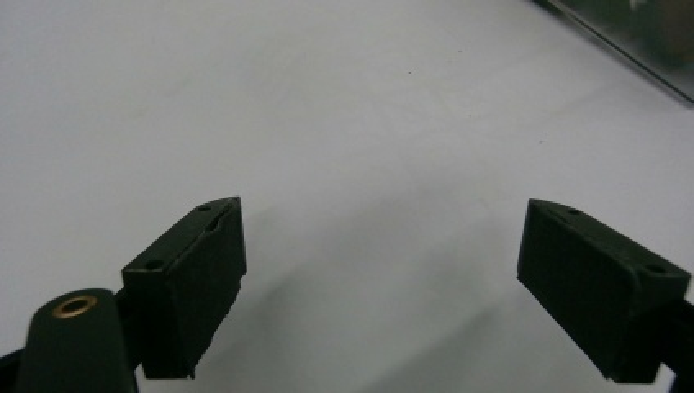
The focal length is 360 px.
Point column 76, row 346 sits 0.052 m from the camera.
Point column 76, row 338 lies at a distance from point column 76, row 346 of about 0.002 m.
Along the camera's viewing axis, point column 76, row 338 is 0.053 m out.
